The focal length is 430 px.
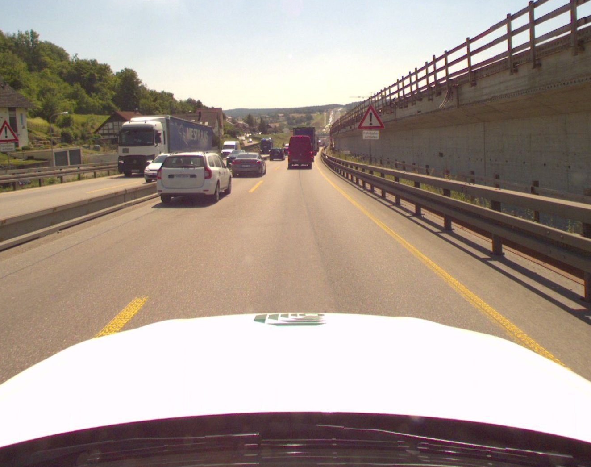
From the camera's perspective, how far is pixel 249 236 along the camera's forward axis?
314 inches

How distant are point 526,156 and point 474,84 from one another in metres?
2.88

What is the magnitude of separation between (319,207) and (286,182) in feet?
31.2

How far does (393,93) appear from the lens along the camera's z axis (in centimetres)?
2536

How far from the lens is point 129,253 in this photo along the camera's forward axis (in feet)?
22.3

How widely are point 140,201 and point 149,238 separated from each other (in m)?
5.79

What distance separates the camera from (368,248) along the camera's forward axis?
7.08 meters

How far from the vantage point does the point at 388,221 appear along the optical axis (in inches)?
377

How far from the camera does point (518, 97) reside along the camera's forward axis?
12.0m

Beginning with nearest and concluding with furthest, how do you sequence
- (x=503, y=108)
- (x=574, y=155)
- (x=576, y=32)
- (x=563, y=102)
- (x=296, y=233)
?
(x=296, y=233)
(x=576, y=32)
(x=563, y=102)
(x=574, y=155)
(x=503, y=108)

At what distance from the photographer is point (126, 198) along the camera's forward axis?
12.2m

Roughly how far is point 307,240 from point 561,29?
7866 millimetres

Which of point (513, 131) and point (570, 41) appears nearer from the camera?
point (570, 41)

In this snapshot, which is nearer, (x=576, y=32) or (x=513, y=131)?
(x=576, y=32)

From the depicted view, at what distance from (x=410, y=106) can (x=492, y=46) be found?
964 centimetres

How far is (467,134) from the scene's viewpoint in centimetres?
1812

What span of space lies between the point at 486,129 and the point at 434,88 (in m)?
3.33

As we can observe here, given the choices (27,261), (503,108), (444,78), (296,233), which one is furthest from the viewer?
(444,78)

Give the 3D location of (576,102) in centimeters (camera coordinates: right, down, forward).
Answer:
(696, -320, 1053)

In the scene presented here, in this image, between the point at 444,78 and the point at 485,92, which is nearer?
the point at 485,92

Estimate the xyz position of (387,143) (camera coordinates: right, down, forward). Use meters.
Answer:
(7.29, -7.10, 33.74)

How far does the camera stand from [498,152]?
15619 mm

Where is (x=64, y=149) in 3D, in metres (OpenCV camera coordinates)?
(-33.78, -12.11, 61.31)
